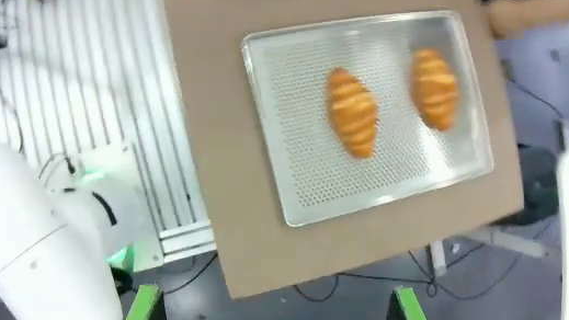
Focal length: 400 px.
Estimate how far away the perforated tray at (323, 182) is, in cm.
66.8
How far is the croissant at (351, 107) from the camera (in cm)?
63.1
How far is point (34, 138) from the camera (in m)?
0.669
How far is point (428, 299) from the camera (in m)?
1.661
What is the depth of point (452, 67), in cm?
65.7
